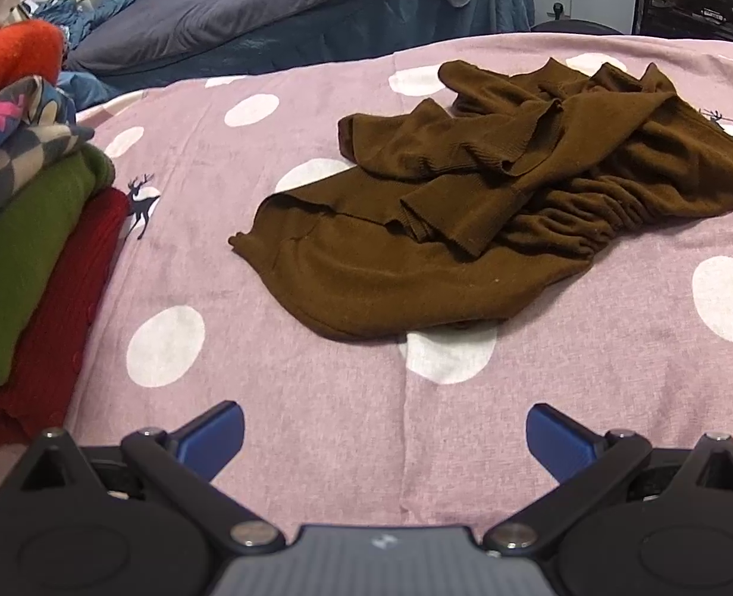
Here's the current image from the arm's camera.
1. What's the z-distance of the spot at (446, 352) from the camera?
24.2 centimeters.
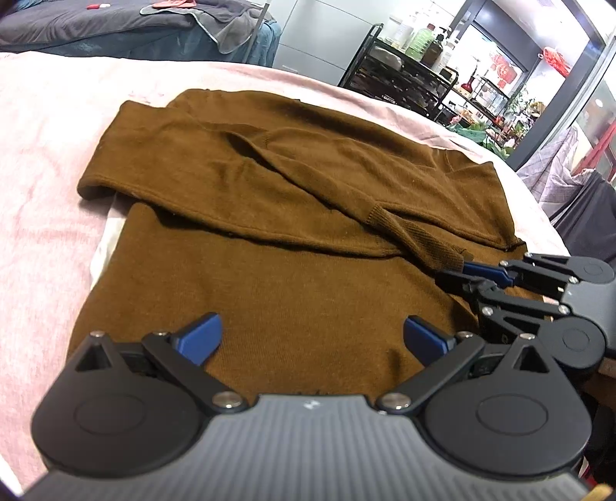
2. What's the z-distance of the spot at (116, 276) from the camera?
11.5 centimeters.
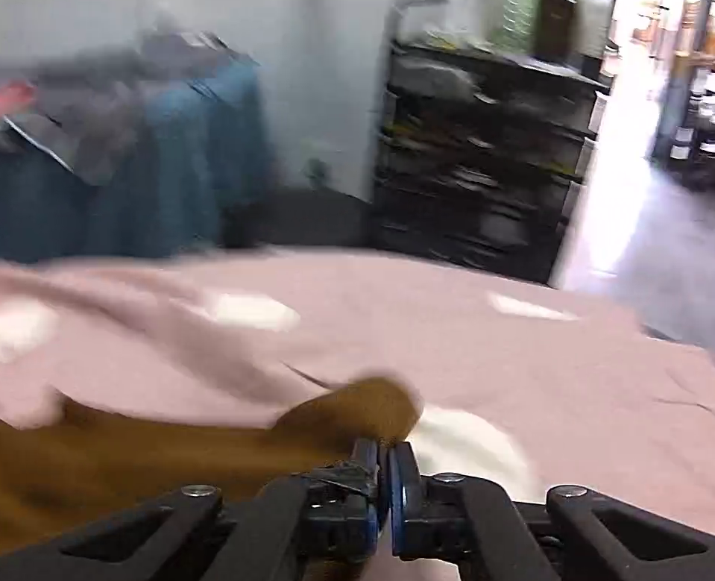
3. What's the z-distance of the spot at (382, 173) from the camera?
90.1 centimeters.
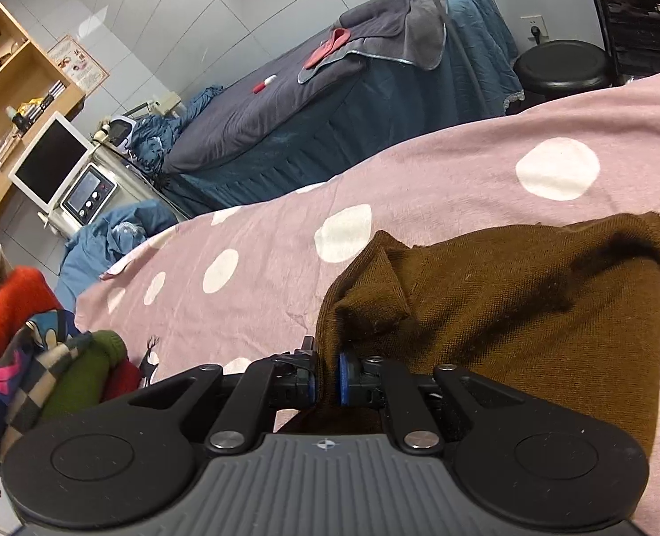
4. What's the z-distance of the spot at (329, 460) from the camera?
5.4 centimeters.
